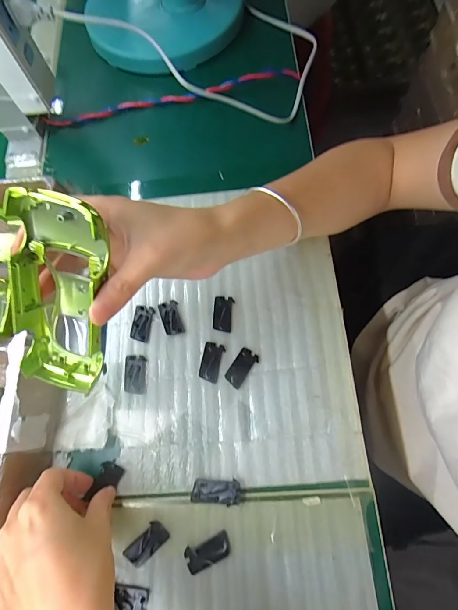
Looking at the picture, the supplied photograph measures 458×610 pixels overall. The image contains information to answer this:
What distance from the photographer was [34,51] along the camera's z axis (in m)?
0.35

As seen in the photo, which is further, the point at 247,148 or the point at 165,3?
the point at 165,3

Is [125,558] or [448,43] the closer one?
[125,558]

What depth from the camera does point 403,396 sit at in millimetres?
362

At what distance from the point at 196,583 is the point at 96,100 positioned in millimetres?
781

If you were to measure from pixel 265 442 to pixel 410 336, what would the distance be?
0.21 m

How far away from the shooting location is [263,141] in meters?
0.38

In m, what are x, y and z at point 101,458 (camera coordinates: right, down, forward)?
(-0.105, 0.127, 0.286)

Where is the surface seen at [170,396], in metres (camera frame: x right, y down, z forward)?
(-0.050, 0.078, 0.299)

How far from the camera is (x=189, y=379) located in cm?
30.2

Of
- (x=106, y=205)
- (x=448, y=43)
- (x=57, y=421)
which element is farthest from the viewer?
(x=448, y=43)

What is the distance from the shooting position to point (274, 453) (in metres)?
0.28

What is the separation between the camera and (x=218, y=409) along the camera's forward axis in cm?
29.3

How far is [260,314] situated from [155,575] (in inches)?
8.59

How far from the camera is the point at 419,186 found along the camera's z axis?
1.044ft

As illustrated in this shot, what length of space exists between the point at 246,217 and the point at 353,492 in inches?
8.78

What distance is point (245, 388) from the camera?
29.7 cm

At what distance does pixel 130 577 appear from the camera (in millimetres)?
257

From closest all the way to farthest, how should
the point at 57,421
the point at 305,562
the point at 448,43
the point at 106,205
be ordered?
1. the point at 106,205
2. the point at 305,562
3. the point at 57,421
4. the point at 448,43

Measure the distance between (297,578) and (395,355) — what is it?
0.24 m

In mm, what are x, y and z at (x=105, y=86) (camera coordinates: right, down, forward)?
(-230, -408, 661)

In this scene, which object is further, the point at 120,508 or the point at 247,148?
the point at 247,148

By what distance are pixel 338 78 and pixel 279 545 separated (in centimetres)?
160.1
